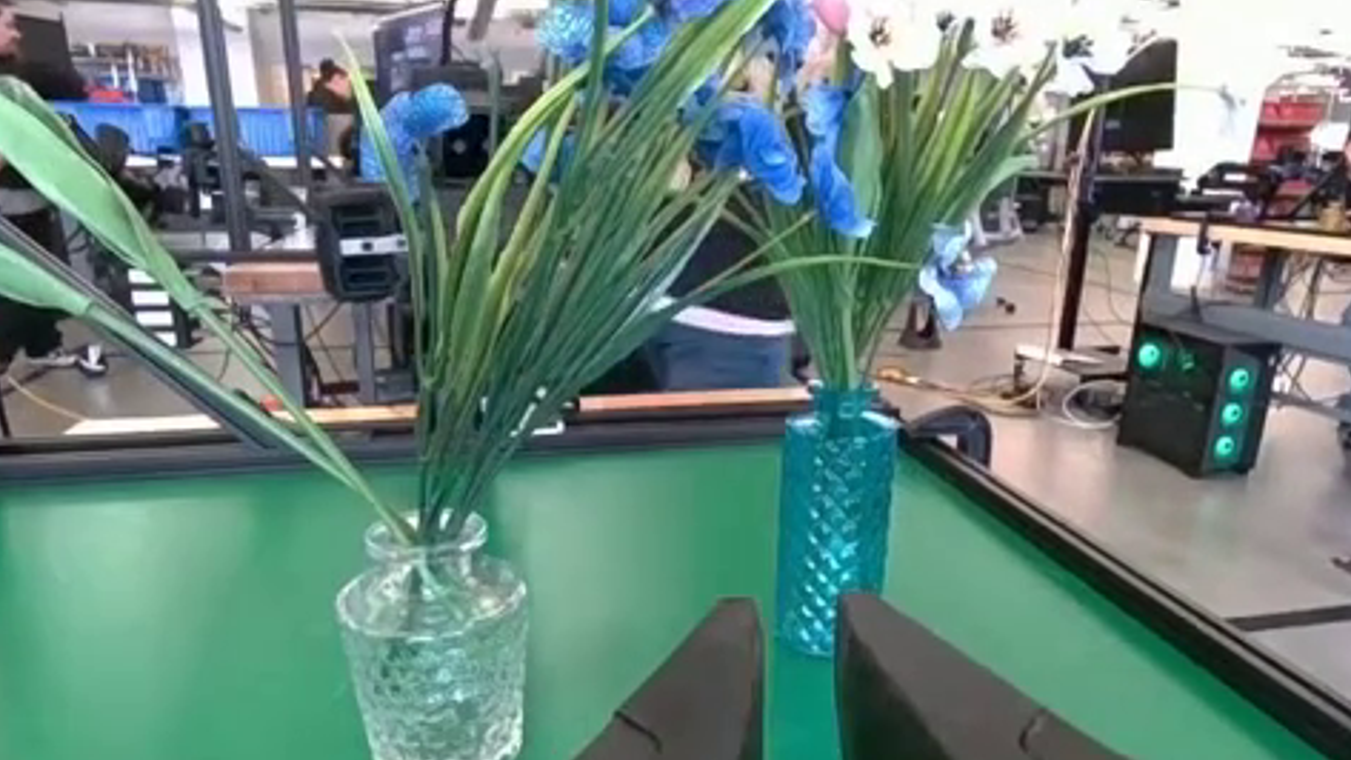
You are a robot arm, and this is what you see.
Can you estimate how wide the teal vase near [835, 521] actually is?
4.9cm

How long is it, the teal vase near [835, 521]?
13.0cm

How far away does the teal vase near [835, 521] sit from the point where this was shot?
42.8cm

